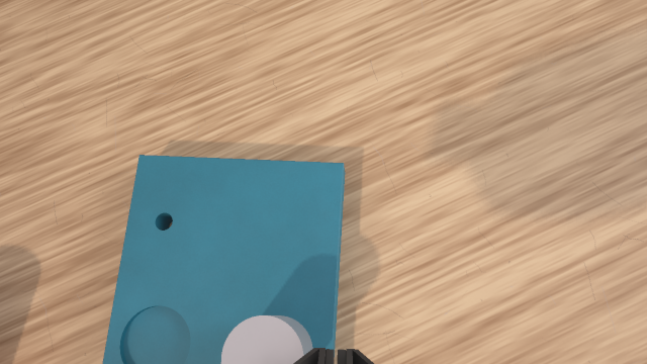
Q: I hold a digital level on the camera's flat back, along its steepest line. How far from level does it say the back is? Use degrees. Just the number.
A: 16
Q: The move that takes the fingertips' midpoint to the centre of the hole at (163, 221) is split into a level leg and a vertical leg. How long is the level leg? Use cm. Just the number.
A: 10.3
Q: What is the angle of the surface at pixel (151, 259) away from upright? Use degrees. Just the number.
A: 90
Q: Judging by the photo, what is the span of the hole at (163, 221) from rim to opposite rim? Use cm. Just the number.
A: 0.9
